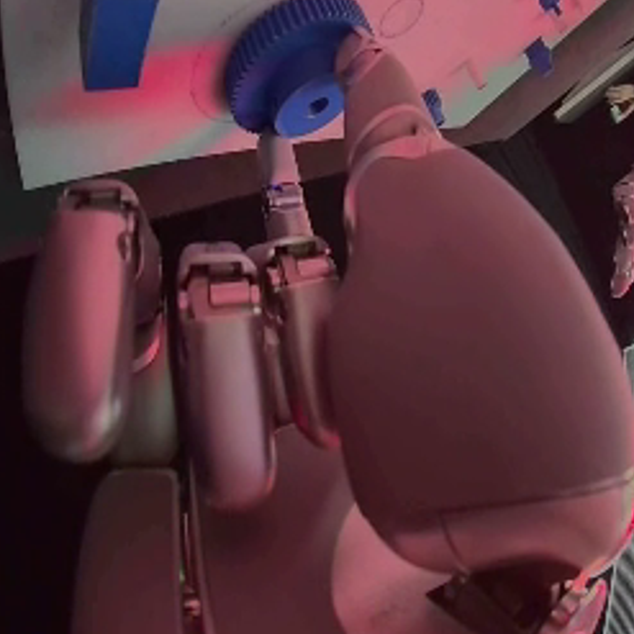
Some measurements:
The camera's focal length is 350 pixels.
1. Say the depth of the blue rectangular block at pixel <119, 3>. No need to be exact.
About 5 centimetres
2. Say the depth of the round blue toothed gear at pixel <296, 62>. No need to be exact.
About 11 centimetres
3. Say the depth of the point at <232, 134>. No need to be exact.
About 15 centimetres
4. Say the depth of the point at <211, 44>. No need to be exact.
About 10 centimetres
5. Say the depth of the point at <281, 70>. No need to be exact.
About 11 centimetres
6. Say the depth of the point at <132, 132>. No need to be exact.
About 12 centimetres
